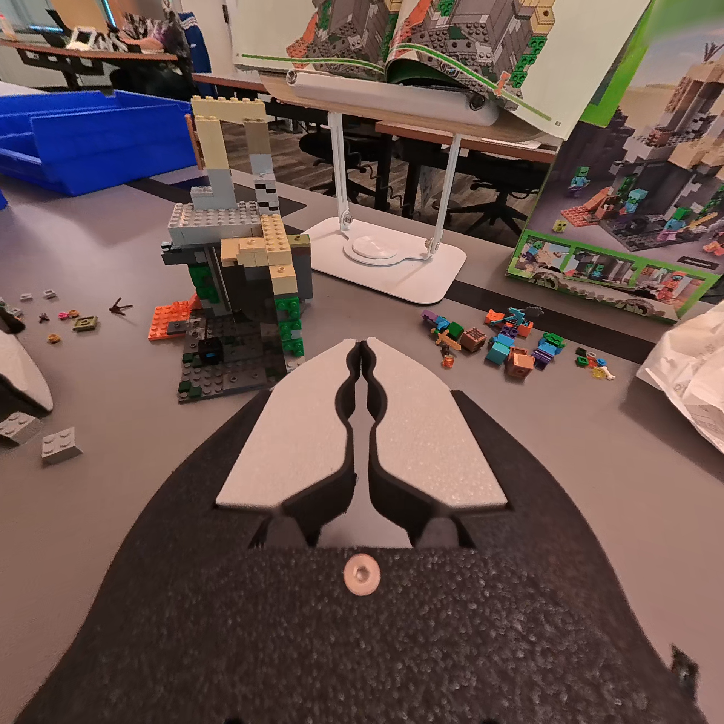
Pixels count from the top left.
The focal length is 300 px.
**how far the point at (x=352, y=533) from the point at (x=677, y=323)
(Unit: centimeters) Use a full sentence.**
As the crow flies, the point at (x=352, y=533) to the point at (x=677, y=323) is 43.0 centimeters.

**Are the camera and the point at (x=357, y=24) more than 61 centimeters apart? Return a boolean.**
False

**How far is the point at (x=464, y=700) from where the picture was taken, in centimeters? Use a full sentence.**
Measured from the camera, the point at (x=464, y=700) is 3.8 centimeters away.

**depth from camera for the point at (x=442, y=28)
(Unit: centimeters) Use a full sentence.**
The depth of the point at (x=442, y=28) is 21.8 centimeters.

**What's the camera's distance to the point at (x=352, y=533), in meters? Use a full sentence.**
The estimated depth of the point at (x=352, y=533) from the camera is 0.174 meters.

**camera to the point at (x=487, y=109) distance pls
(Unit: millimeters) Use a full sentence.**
The distance from the camera to the point at (x=487, y=109) is 244 millimeters.

